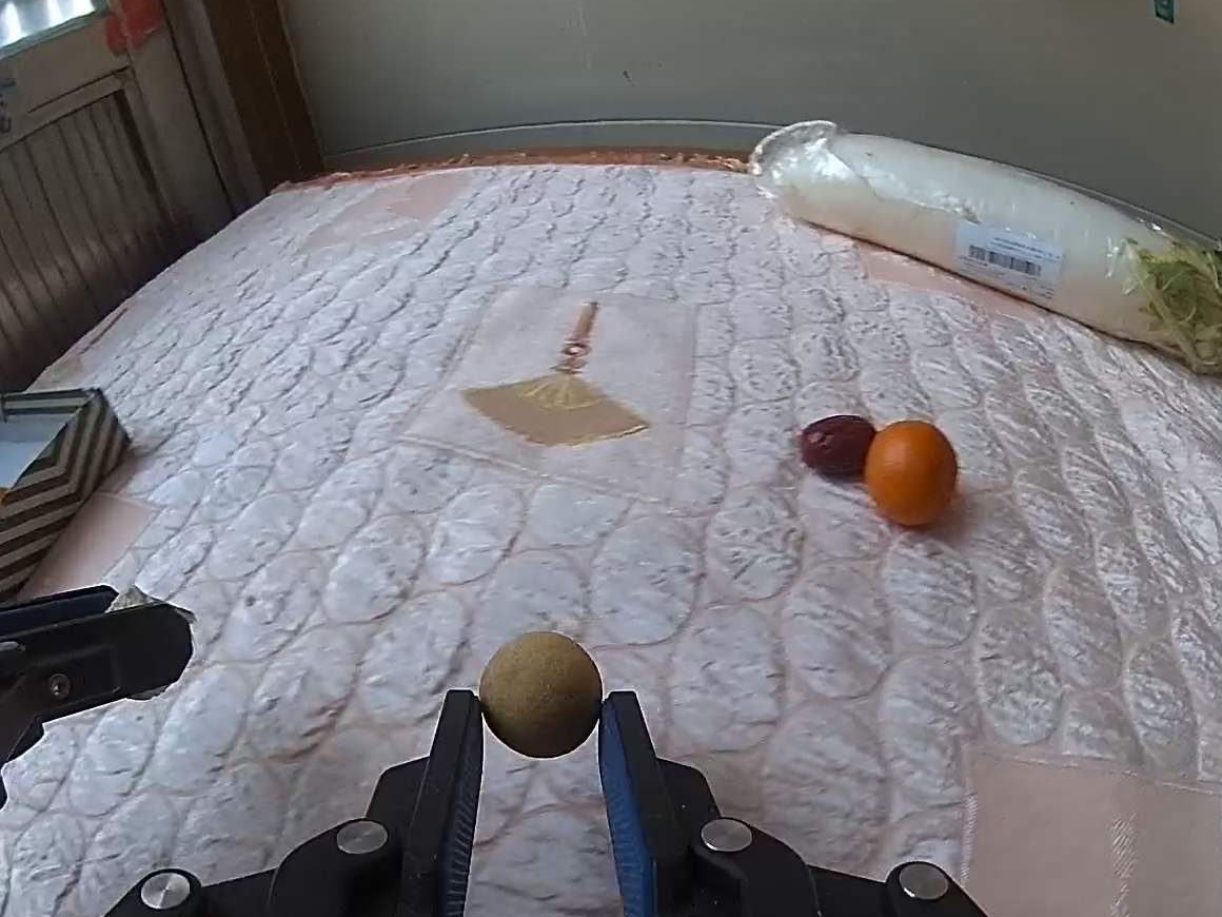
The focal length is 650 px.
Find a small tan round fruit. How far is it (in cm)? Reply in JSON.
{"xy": [543, 691], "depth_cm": 11.6}
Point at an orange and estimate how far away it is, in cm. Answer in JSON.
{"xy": [905, 472], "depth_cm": 16.3}
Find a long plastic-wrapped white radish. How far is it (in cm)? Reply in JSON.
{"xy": [1010, 230], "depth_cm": 22.8}
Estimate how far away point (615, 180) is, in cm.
41.2
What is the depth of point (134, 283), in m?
0.57
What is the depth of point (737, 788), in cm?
13.9
